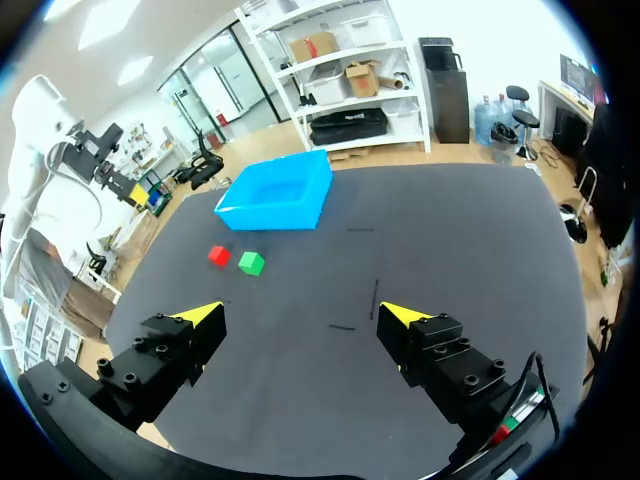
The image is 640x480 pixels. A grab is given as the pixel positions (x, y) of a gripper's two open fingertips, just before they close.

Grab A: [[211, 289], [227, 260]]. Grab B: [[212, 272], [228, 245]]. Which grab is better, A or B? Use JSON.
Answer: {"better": "B", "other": "finger_hits_object"}

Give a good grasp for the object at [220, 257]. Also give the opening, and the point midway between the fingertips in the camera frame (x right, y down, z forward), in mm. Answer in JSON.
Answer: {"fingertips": [[213, 267], [230, 247]], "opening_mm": 58, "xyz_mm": [-185, 53, 425]}

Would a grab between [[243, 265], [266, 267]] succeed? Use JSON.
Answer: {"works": true}

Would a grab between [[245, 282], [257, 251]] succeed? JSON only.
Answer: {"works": true}

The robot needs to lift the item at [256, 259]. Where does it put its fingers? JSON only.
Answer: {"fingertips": [[245, 284], [264, 250]]}

